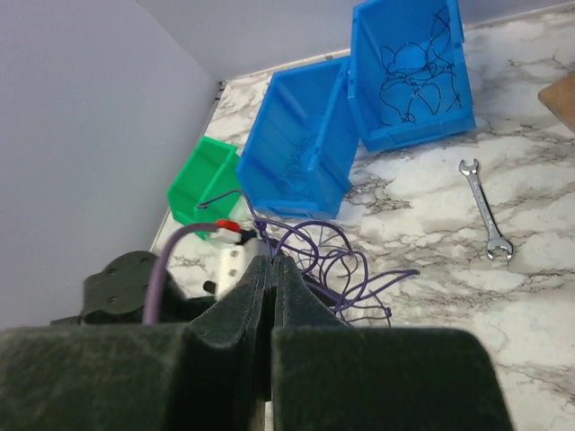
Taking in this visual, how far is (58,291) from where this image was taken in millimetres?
693

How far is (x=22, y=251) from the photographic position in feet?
2.099

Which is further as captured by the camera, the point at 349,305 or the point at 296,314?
the point at 349,305

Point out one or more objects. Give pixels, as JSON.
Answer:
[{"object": "cables", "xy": [321, 259]}]

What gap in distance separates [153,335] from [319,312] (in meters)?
0.056

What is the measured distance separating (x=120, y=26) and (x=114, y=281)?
2.303ft

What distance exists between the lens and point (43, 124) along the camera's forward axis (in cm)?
65.2

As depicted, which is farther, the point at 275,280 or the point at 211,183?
the point at 211,183

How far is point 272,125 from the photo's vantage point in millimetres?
612

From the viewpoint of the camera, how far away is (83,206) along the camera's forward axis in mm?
718

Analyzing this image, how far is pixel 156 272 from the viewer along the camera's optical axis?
273mm

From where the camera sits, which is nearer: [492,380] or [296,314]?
[492,380]

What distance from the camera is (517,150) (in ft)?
1.481

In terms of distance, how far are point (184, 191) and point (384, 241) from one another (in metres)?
0.425

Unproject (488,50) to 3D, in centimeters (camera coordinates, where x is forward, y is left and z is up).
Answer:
(53.8, -30.6, 25.8)

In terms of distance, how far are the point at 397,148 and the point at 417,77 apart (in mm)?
136

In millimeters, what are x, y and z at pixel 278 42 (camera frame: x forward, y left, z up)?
(774, 26, 386)

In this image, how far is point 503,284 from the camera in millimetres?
400
